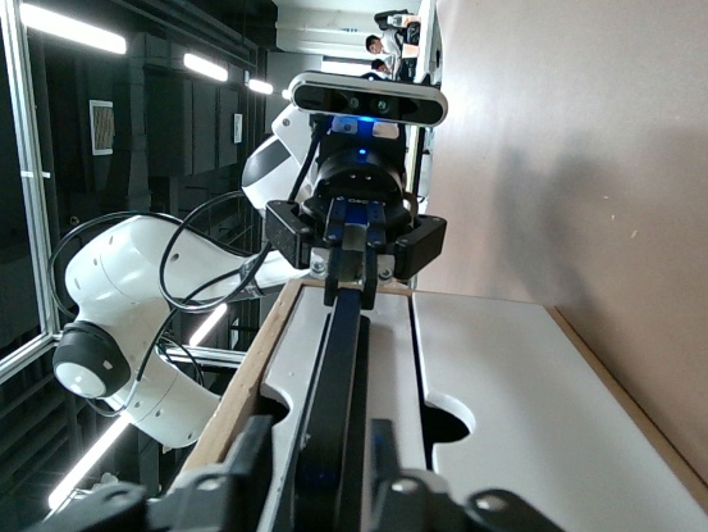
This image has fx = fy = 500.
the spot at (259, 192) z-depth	0.499 m
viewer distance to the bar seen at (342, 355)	0.203 m
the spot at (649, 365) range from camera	0.245 m
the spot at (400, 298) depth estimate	0.359 m
